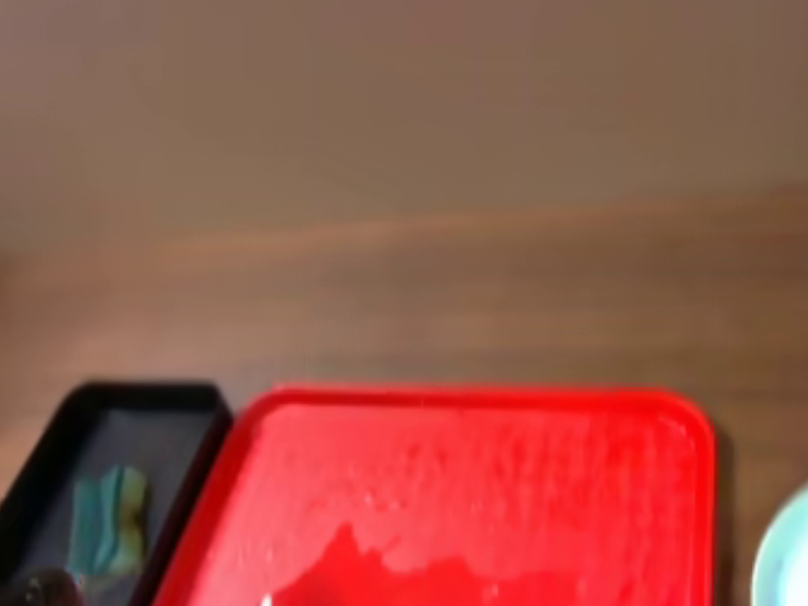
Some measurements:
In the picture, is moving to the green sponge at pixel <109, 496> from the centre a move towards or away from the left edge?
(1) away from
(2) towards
(2)
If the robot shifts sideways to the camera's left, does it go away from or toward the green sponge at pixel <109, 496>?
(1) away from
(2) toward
(2)
